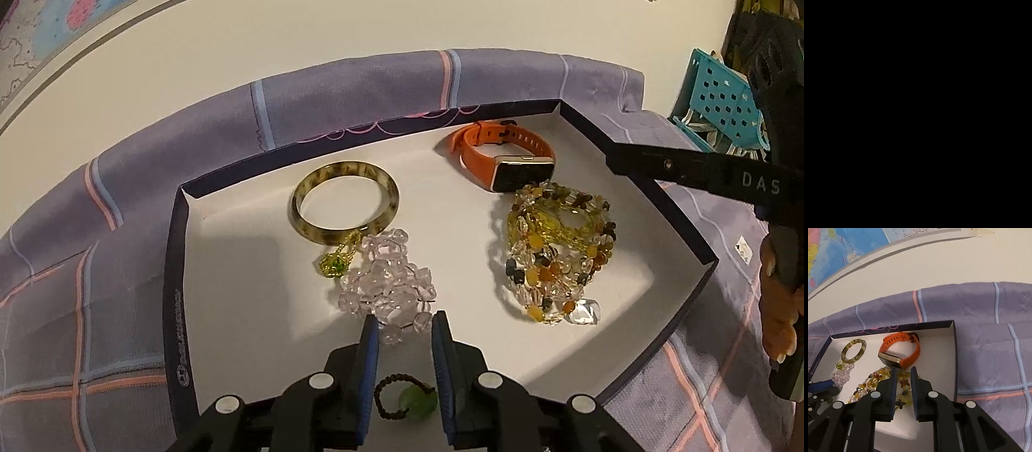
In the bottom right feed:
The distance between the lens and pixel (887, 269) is 223 millimeters.
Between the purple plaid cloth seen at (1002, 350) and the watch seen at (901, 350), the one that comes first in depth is the purple plaid cloth.
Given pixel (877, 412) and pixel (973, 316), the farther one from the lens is pixel (973, 316).
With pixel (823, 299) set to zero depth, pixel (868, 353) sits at -74 millimeters.
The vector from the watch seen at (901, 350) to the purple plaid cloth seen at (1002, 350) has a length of 160 millimeters.
